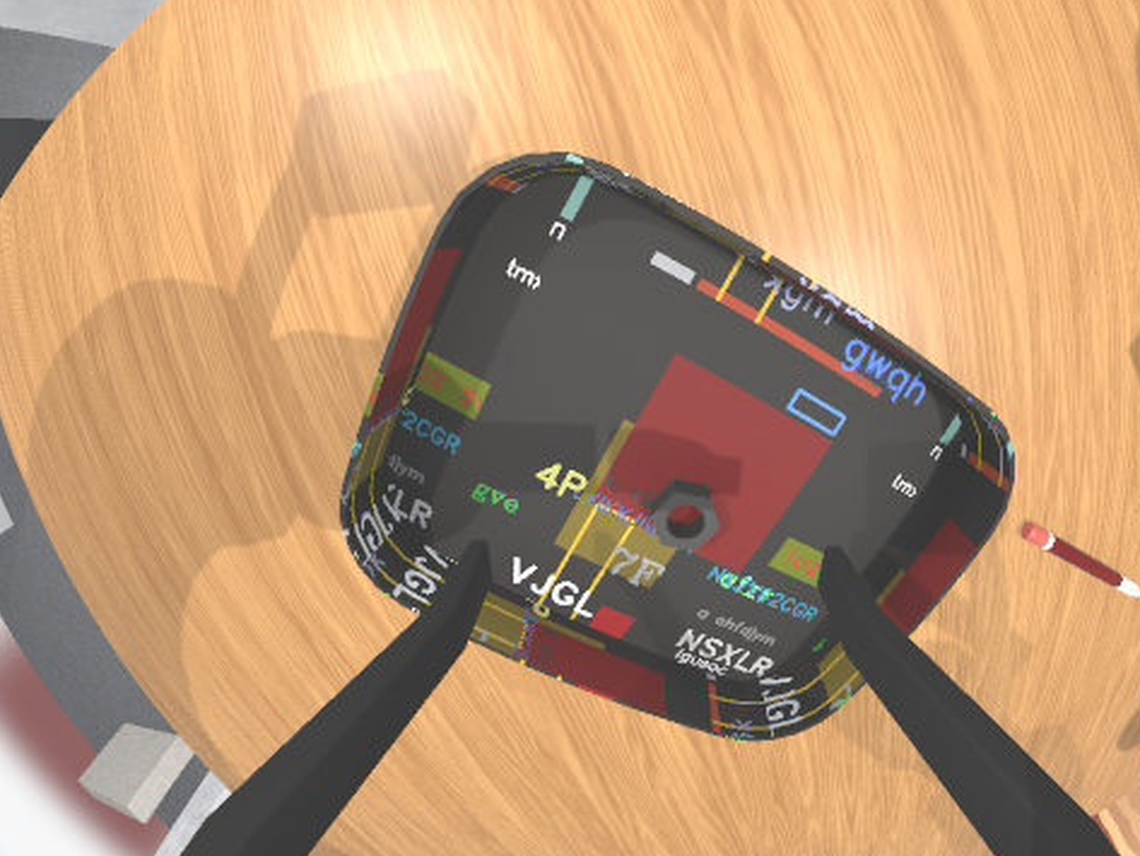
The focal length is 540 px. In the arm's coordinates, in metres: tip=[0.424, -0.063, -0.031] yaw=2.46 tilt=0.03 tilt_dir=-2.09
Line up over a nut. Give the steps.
Nut: pixel (692, 529)
Going straight down, the gripper lands at: (655, 484)
Offset right in the image ≈ 0.012 m
Offset up in the image ≈ -0.013 m
Image right, in the arm's axes = (cos(yaw), sin(yaw)) = (cos(2.46), sin(2.46)) = (-0.777, 0.630)
Image up, in the arm's axes = (-sin(yaw), cos(yaw)) = (-0.630, -0.777)
Move = offset right * image right + offset up * image up = 0.012 * (-0.777, 0.630) + (-0.013) * (-0.630, -0.777) = (-0.001, 0.018) m
Goal = tip + move = (0.424, -0.063) + (-0.001, 0.018) = (0.423, -0.045) m
Distance to move = sqrt((-0.001)^2 + 0.018^2) = 0.018 m
Already lined up (within 0.02 m)? 0.018 < 0.02, so yes
